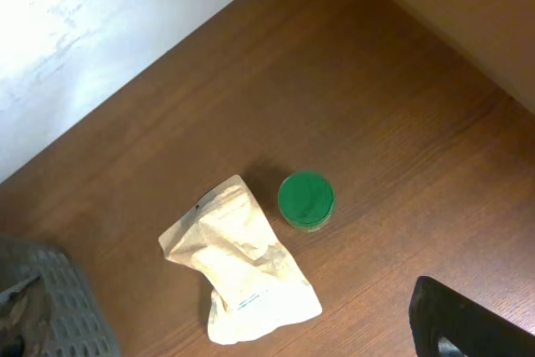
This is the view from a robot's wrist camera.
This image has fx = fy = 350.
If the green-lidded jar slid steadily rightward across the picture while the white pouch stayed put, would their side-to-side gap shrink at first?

no

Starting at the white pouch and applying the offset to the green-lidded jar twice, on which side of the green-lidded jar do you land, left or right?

right

